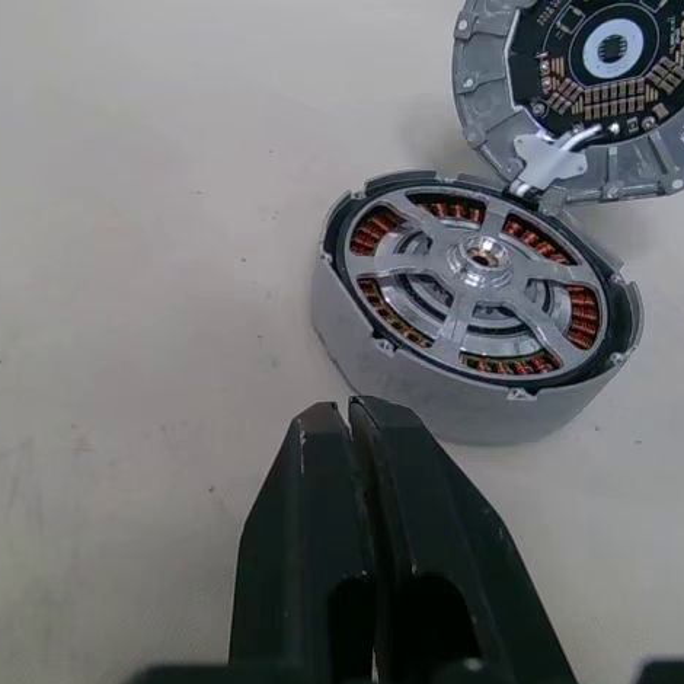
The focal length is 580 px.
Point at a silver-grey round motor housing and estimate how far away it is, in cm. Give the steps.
Pixel: (466, 309)
Endpoints: (321, 248), (614, 374)
Apparent size = √((614 - 321)² + (374 - 248)²) = 319 px
Physical size ≈ 8.3 cm
Distance = focal length × physical size / apparent size = 580 × 8.3 / 319 = 15.1 cm
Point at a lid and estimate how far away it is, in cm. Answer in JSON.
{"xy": [593, 101], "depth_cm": 17.2}
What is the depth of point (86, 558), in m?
0.12
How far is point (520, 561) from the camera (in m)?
0.07
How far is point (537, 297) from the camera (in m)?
0.16
